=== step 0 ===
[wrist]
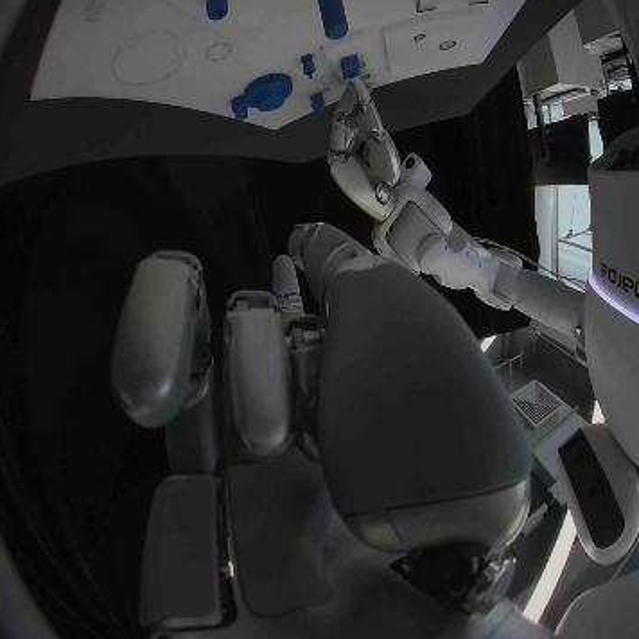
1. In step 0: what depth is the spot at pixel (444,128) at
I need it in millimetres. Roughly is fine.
Approximately 1078 mm.
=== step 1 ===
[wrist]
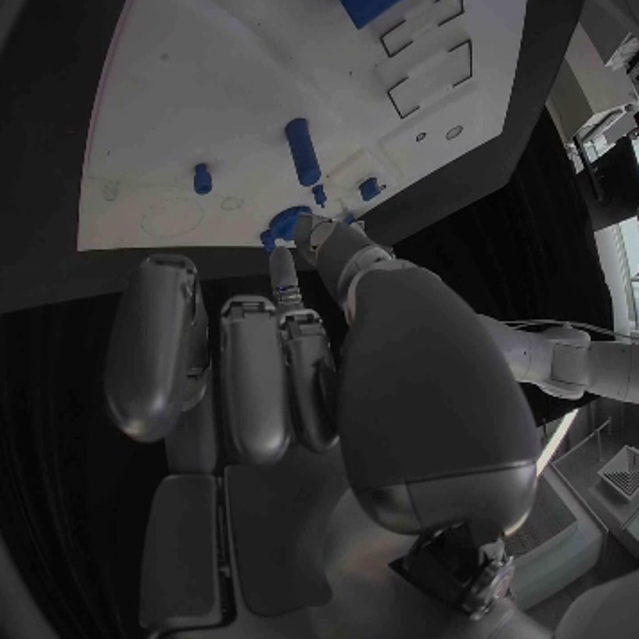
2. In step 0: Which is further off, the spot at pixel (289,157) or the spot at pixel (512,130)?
The spot at pixel (512,130).
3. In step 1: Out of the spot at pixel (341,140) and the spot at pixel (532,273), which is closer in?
The spot at pixel (341,140).
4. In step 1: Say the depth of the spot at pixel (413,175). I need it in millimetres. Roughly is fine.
Approximately 307 mm.
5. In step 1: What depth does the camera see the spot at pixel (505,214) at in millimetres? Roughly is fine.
Approximately 1049 mm.
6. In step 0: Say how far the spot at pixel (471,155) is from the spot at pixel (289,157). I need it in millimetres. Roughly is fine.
Approximately 1140 mm.
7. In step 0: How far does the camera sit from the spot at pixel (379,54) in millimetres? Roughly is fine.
Approximately 212 mm.
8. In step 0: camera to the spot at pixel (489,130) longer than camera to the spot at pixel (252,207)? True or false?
True.
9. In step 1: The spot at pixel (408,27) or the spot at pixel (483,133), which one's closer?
The spot at pixel (408,27).
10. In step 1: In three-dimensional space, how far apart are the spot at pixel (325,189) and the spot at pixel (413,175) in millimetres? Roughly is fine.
Approximately 139 mm.
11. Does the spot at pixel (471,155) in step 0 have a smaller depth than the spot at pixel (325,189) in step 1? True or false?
False.
